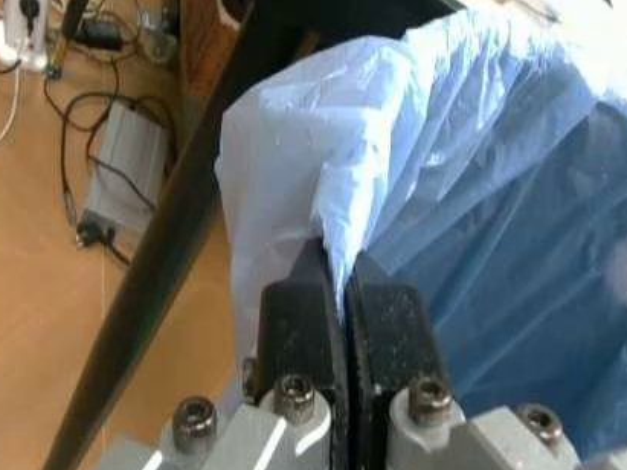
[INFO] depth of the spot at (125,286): 42.9 cm
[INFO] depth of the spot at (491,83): 18.8 cm
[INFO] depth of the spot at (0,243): 85.2 cm
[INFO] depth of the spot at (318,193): 13.0 cm
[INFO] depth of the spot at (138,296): 42.6 cm
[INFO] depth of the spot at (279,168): 14.1 cm
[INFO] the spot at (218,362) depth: 99.7 cm
